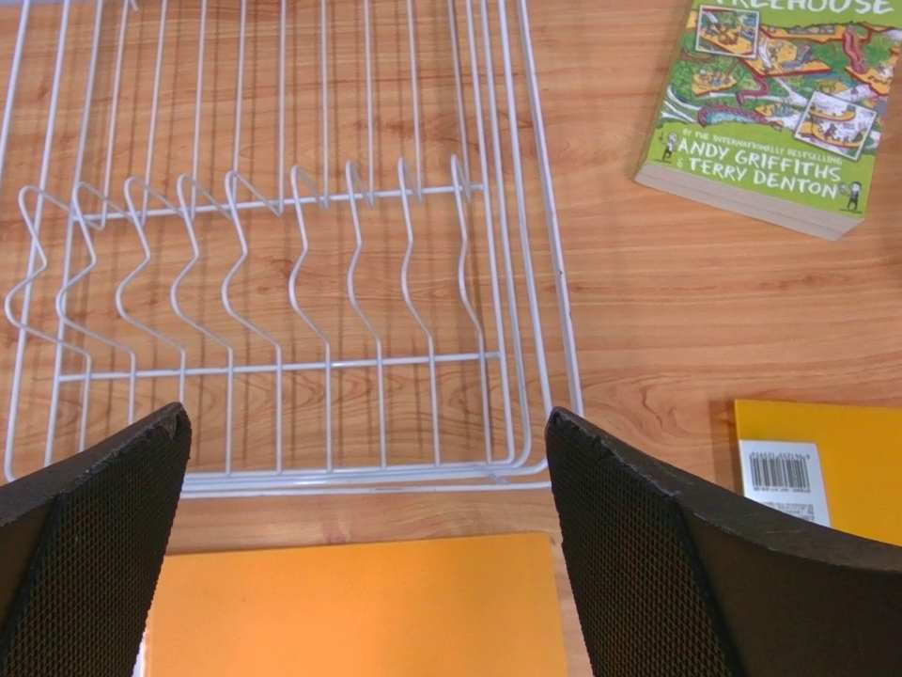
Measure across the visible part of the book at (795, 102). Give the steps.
True size ≈ 13.1 cm
Endpoints: (669, 74), (882, 122)
Size in the image = √((882 - 669)² + (122 - 74)²) = 218 px
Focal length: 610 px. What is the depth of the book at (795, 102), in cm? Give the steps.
Depth = focal length × true size / size in the image = 610 × 13.1 / 218 = 36.7 cm
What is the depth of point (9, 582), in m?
0.075
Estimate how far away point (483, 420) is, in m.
0.372
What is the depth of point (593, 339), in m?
0.381
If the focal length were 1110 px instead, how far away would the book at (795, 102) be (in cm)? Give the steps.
Depth = focal length × true size / size in the image = 1110 × 13.1 / 218 = 66.7 cm
